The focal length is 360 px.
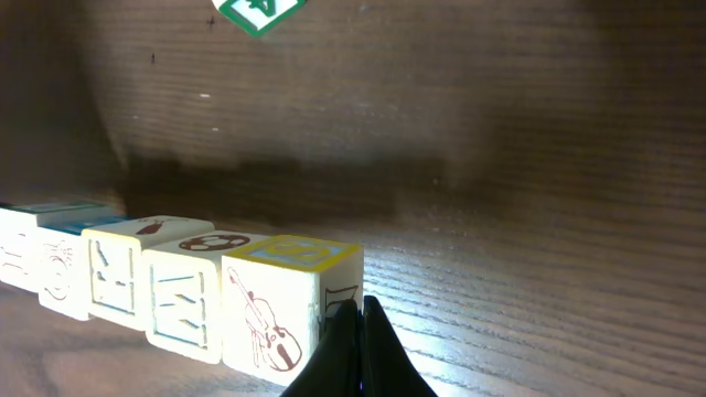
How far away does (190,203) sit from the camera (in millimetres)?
177

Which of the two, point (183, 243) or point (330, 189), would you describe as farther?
point (330, 189)

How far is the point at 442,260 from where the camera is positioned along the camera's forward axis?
145 mm

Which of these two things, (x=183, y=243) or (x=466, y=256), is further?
(x=466, y=256)

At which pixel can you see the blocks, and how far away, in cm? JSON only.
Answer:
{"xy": [166, 289], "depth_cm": 9.9}

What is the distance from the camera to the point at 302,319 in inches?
3.25

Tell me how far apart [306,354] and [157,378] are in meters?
0.152

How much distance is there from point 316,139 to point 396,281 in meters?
0.070

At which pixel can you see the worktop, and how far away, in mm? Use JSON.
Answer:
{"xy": [530, 165], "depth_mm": 135}

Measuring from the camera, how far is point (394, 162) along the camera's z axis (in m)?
0.149

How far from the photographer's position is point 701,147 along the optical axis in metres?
0.120

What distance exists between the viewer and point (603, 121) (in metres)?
0.127

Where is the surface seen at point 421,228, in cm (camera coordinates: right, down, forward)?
(3.0, 1.3, 14.7)

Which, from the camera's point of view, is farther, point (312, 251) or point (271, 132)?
point (271, 132)

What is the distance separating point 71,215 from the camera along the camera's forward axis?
0.481 ft

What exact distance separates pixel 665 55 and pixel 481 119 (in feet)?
0.205

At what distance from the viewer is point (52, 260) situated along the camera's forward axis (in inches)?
5.01

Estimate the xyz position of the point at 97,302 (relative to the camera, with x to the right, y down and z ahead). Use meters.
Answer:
(-0.081, 0.034, 0.114)

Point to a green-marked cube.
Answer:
[256,11]

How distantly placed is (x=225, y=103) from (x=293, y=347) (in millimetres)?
126
